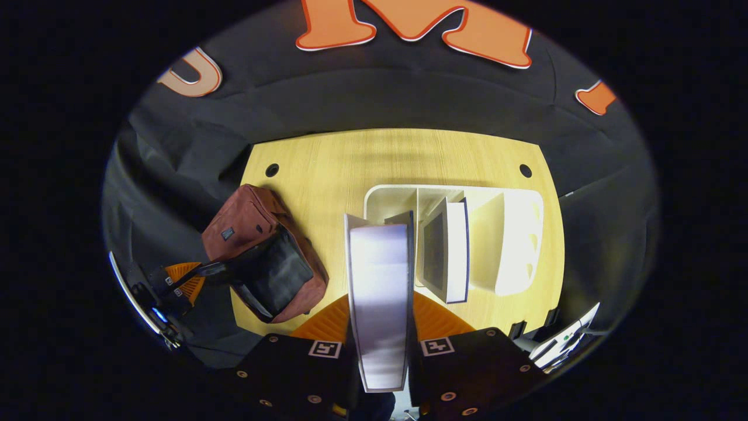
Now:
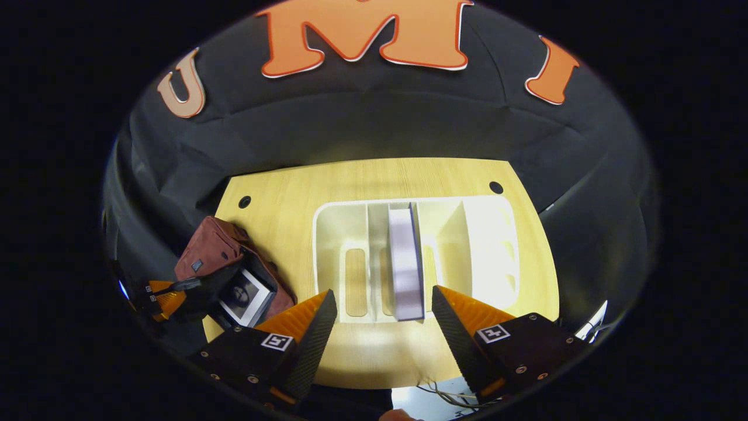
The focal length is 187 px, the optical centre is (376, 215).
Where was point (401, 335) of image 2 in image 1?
hidden
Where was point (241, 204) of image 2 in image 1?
[268, 173]
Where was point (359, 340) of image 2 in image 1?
hidden
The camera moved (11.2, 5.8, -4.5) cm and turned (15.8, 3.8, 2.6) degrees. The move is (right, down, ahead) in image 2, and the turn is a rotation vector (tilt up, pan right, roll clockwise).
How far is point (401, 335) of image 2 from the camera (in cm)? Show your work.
Same point in image 1: hidden, so can't triangulate
Depth by eye ≈ 33.9 cm
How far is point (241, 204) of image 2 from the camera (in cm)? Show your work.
Same point in image 1: (268, 173)
Lens distortion: too large to triangulate
Depth by eye ≈ 54.2 cm
